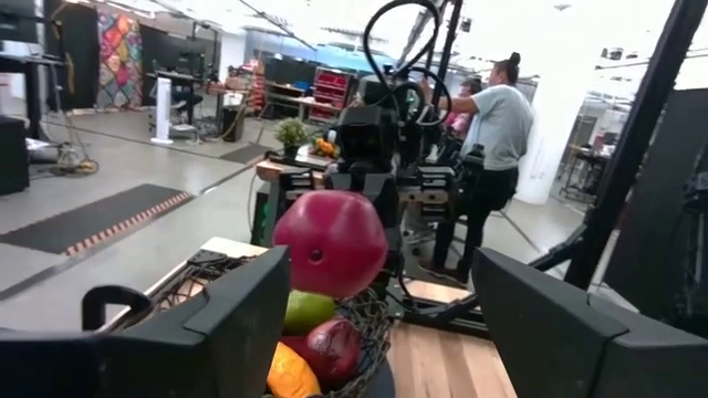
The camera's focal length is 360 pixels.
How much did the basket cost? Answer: I can't tell the basket's price from the photo.
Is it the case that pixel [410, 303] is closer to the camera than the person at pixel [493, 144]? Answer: Yes
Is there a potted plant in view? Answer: Yes, there is a potted plant in the background.
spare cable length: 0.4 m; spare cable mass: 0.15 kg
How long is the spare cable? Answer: The spare cable is 0.4 m long.
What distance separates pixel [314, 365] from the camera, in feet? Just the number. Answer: 1.5
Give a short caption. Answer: Robot workspace in a large workshop
